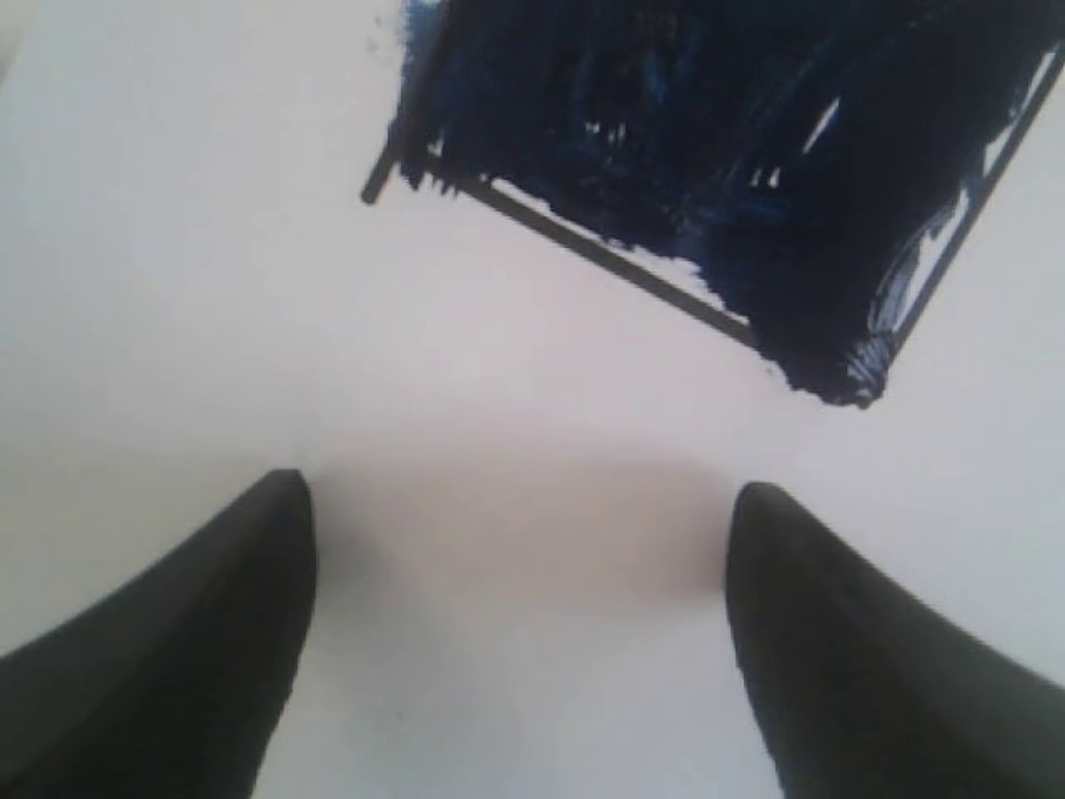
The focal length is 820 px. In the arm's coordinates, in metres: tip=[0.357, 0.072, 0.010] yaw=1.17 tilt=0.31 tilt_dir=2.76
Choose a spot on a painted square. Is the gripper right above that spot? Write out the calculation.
Painted square: at (699, 152)
Going straight down, the gripper lands at: (526, 564)
Error right in the image ≈ 0.024 m
Error up in the image ≈ 0.063 m
Image right, in the arm's axes = (cos(yaw), sin(yaw)) = (cos(1.17), sin(1.17)) = (0.390, 0.921)
Image up, in the arm's axes = (-sin(yaw), cos(yaw)) = (-0.921, 0.390)
Move = error right · image right + error up · image up = 0.024 · (0.390, 0.921) + 0.063 · (-0.921, 0.390) = (-0.049, 0.047) m
New position = tip + move = (0.357, 0.072) + (-0.049, 0.047) = (0.308, 0.119) m
Distance to move = √((-0.049)² + 0.047²) = 0.068 m
Lined up (within 0.02 m)? 0.068 ≥ 0.02, so no
